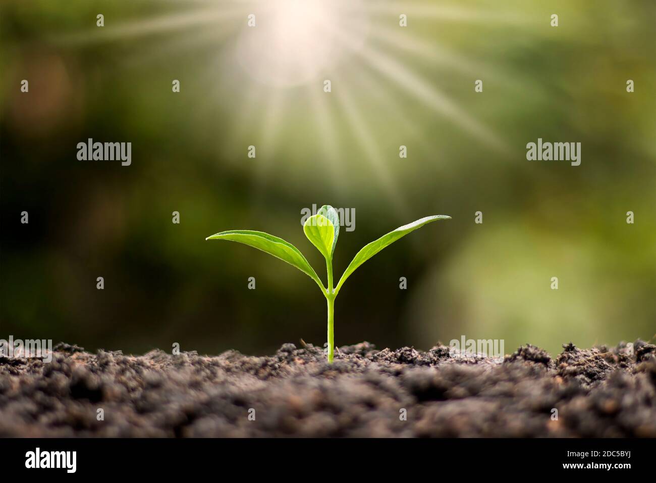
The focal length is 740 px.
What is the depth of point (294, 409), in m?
0.156
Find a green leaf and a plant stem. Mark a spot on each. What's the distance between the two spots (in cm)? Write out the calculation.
Green leaf: pixel (383, 244), depth ~ 19.6 cm
Plant stem: pixel (330, 310), depth ~ 19.9 cm
Offset across the image ~ 2.3 cm
Depth offset = 19.9 - 19.6 = 0.3 cm
Total distance = sqrt(offset across the image**2 + depth offset**2) = sqrt(2.3**2 + 0.3**2) = 2.3 cm
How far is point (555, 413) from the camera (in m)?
0.157
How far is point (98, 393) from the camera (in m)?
0.176
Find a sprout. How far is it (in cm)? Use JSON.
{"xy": [325, 244], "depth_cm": 19.9}
